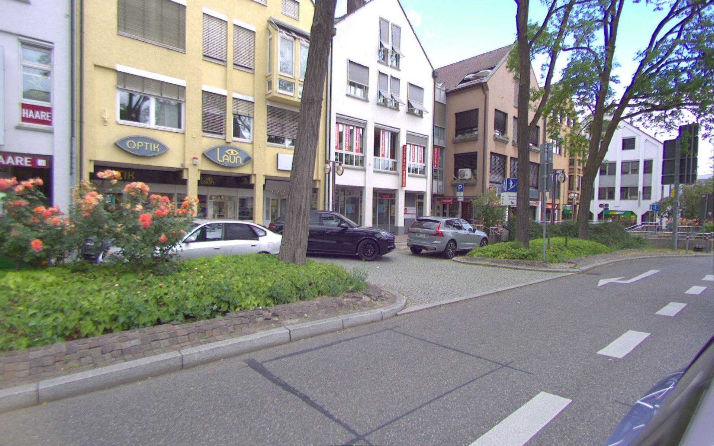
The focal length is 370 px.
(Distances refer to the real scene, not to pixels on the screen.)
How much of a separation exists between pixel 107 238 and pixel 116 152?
11.8 m

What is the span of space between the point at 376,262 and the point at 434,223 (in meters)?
5.31

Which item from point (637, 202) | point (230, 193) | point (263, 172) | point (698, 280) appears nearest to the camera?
point (698, 280)

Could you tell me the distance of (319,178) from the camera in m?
21.0

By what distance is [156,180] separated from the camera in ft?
57.9

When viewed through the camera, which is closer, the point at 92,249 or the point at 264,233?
the point at 92,249

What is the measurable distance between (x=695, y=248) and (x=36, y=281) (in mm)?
26171

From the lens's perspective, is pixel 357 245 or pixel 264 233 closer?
pixel 264 233

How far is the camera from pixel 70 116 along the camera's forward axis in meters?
13.5

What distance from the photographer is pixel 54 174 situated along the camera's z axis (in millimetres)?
13263

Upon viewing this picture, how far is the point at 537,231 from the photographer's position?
63.8 ft

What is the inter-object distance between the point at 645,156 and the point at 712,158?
71.6 feet

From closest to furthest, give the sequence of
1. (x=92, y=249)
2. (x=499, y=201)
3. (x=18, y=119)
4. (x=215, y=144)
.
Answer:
(x=92, y=249) < (x=18, y=119) < (x=215, y=144) < (x=499, y=201)

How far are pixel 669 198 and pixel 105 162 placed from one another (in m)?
53.5

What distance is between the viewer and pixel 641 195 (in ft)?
162

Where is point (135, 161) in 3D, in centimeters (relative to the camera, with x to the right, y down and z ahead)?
(-881, -225, 1502)

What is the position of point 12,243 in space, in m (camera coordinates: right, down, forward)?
(-4.31, 0.30, 4.68)

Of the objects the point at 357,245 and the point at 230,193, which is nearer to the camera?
the point at 357,245

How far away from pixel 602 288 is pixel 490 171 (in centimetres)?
2107

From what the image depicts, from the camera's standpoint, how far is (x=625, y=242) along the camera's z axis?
18566mm

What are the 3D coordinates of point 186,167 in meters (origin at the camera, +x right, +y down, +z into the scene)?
(-7.32, -2.18, 16.32)

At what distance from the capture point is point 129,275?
485 centimetres

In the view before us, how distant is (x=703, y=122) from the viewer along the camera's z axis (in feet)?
55.3
